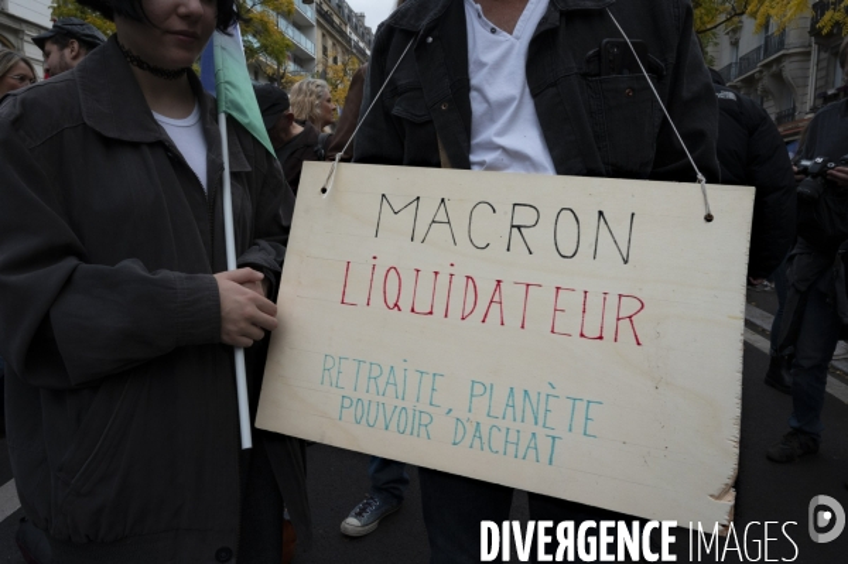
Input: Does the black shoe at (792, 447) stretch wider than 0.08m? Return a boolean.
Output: True
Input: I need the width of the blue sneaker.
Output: 0.12m
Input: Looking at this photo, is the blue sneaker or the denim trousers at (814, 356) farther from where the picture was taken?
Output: The denim trousers
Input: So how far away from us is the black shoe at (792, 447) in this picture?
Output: 4.37m
